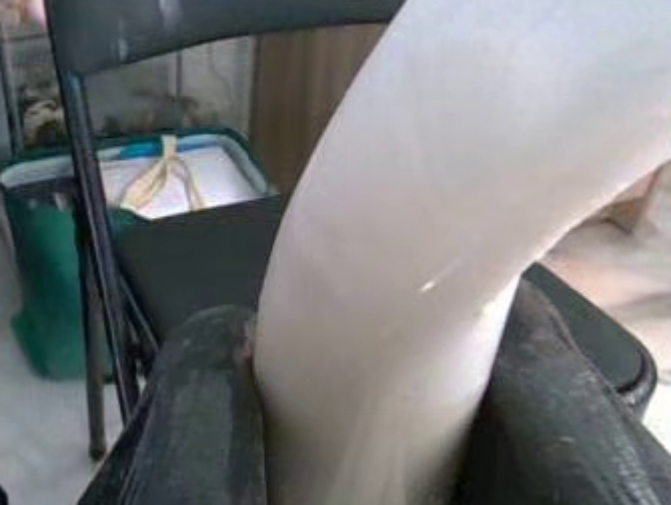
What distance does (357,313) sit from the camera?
6.6 centimetres

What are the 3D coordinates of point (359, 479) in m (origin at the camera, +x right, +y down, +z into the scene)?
(0.002, 0.021, 0.075)

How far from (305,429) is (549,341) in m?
0.02

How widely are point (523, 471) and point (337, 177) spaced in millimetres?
27

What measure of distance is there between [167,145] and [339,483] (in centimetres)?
113.3

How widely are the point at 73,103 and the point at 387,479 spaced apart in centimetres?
60.8

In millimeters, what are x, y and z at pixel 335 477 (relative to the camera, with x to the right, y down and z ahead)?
(0, 21, 75)

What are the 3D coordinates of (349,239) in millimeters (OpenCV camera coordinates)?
(1, -1, 65)

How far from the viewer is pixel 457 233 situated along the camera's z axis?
0.06 metres

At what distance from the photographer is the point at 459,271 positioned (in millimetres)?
63

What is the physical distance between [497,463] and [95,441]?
99.7 centimetres

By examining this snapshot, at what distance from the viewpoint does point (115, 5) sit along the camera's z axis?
0.62 m

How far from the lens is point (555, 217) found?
0.210 ft

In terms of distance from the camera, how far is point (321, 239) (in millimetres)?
67

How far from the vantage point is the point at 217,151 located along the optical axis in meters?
1.21

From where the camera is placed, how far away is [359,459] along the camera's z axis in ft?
0.24

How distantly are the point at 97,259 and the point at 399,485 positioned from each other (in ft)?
2.02

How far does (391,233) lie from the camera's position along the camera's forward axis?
0.207 feet
